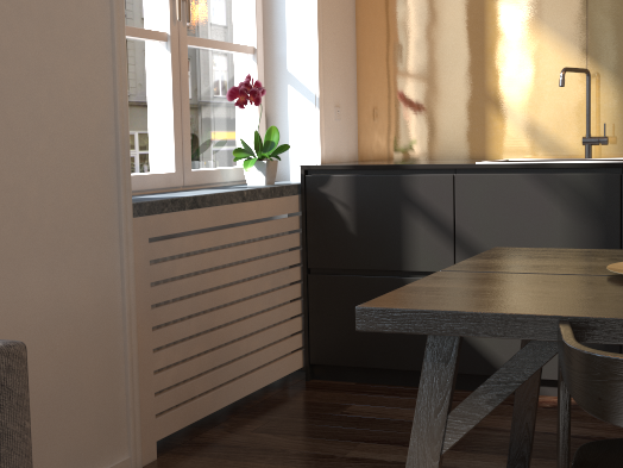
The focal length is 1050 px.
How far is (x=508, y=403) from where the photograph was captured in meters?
3.89

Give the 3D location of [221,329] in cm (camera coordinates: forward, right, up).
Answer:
(372, -31, -33)

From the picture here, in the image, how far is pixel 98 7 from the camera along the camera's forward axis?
9.96 feet

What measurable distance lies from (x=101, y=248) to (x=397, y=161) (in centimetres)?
185

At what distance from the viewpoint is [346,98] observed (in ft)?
15.6

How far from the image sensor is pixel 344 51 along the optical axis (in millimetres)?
4736

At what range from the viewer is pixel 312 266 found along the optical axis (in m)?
4.29

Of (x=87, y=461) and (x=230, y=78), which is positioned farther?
(x=230, y=78)

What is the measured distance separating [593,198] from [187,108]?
1538mm

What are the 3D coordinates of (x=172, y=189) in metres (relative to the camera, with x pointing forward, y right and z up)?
(3.89, -0.51, 0.16)

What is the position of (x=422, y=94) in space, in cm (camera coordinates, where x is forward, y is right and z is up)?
(476, 51, 63)

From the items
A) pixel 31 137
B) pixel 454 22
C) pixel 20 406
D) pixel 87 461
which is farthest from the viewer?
pixel 454 22

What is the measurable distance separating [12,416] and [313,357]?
2.53 metres

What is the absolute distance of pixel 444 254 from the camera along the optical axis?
405 cm

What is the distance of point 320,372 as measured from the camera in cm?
436

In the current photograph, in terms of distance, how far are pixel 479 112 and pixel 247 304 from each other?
1.48 meters

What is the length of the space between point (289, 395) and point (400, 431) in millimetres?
669

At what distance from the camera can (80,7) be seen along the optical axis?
2959mm

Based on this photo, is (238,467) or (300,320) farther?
(300,320)

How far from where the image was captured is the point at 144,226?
3255 millimetres

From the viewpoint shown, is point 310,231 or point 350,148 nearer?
point 310,231

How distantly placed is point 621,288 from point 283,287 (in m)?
2.29

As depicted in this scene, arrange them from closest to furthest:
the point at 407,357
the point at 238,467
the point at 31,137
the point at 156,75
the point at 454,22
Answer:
the point at 31,137, the point at 238,467, the point at 407,357, the point at 454,22, the point at 156,75
